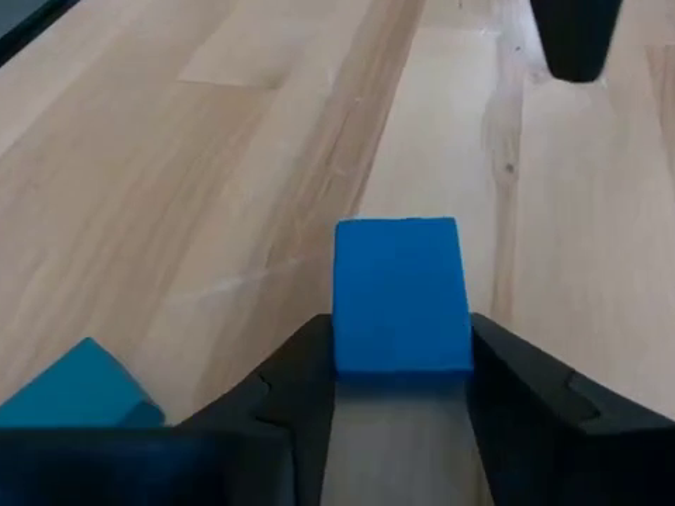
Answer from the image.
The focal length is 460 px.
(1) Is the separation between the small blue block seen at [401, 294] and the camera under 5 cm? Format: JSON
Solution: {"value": false}
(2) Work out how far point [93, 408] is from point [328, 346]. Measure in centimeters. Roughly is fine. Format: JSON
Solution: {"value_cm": 5}
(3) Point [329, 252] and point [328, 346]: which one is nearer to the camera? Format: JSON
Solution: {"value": "point [328, 346]"}
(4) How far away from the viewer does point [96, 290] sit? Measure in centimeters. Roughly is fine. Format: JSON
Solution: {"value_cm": 13}
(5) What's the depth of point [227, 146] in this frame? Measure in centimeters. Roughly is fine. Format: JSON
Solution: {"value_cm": 16}
